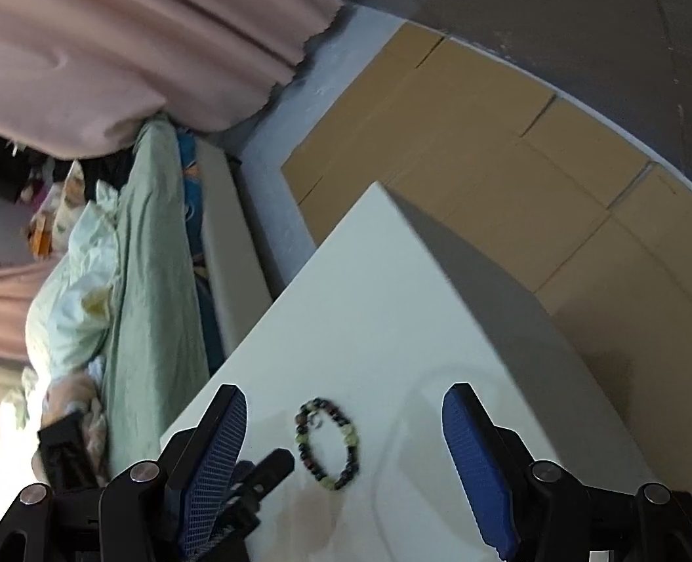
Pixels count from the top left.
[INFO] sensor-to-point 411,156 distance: 93.2 cm.
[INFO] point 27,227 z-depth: 189.1 cm.
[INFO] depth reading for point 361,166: 106.0 cm.
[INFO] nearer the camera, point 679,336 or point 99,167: Point 679,336.
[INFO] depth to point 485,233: 73.1 cm.
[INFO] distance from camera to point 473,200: 77.0 cm.
